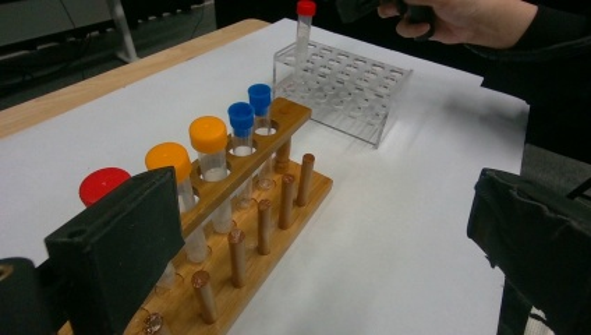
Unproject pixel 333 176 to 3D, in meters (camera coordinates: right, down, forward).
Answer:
(0.041, 0.009, 0.328)

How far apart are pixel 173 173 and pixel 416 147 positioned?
0.35m

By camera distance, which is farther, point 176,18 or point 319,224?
point 176,18

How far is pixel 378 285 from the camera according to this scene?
24.2cm

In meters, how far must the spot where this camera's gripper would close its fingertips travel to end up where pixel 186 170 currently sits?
0.08

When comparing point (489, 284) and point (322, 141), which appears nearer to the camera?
point (489, 284)

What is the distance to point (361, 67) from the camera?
36.9cm

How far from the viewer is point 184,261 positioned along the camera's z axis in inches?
9.00

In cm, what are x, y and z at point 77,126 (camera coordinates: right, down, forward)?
(-26.0, -5.0, 35.8)

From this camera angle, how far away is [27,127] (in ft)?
1.24

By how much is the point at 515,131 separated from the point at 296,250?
359mm

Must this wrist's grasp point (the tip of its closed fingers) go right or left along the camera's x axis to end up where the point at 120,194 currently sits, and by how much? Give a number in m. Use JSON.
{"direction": "left", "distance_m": 0.048}

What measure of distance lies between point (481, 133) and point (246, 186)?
336 millimetres

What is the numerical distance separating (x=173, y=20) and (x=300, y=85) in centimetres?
233.2

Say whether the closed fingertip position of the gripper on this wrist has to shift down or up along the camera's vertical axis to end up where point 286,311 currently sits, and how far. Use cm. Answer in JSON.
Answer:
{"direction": "down", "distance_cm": 9.9}

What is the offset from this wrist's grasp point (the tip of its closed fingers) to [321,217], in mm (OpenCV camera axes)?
(15, 39, 174)

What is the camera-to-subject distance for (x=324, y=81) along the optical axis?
0.35 meters

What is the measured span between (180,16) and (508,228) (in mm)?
2710

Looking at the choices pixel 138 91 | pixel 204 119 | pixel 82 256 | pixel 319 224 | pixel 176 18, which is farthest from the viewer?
pixel 176 18

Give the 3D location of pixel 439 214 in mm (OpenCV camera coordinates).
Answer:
(143, 46, 300)

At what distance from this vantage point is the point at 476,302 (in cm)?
23.7

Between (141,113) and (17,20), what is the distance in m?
1.47

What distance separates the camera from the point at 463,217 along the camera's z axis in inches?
11.76

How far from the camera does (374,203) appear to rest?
0.30 metres

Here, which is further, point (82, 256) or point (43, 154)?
point (43, 154)

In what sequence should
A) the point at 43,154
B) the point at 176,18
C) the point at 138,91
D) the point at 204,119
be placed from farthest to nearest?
the point at 176,18 → the point at 138,91 → the point at 43,154 → the point at 204,119

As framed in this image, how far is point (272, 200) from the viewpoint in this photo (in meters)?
0.28
